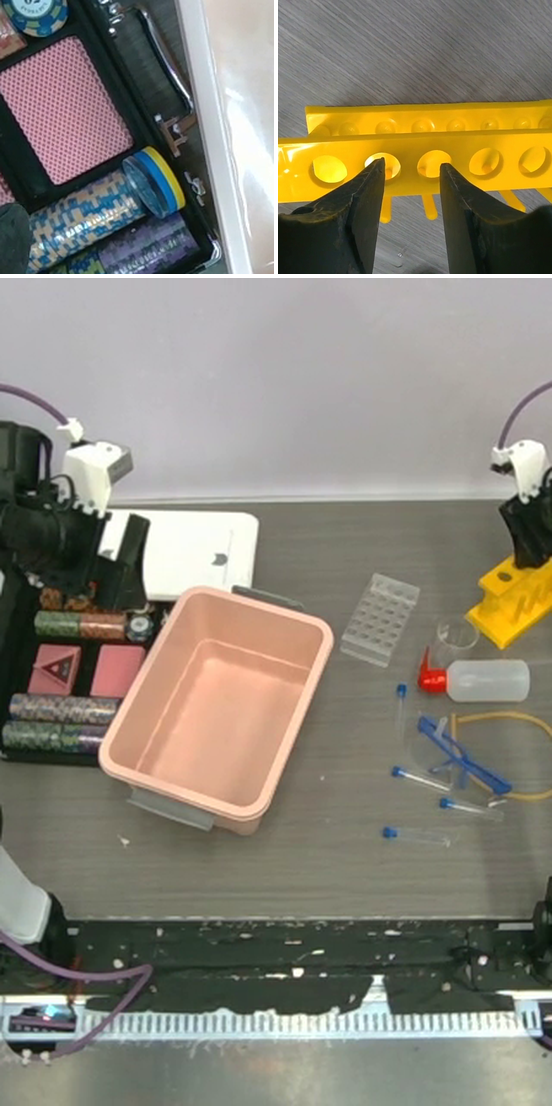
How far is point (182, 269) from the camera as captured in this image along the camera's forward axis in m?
0.392

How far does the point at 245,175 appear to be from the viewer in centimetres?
41.2

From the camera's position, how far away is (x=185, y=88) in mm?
401

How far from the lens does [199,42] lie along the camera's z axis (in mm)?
263

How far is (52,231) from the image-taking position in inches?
14.92

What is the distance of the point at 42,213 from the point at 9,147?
0.055m

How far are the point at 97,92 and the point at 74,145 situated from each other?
0.042 m

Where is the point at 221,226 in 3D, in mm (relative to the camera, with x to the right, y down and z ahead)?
(46, 48, 279)

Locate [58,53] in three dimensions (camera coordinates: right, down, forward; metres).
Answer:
(-0.054, -0.059, 0.386)

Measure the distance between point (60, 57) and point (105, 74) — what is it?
0.035 meters

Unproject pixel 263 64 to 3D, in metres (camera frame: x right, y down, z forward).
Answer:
(0.098, -0.056, 0.404)

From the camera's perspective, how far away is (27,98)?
390 millimetres

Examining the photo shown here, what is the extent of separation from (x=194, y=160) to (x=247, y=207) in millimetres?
56

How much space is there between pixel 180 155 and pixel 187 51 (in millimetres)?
164

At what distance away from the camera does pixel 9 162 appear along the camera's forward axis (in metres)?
0.403

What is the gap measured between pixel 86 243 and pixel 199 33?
0.621 feet

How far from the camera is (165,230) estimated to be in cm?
38.1

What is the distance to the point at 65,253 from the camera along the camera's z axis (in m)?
0.386
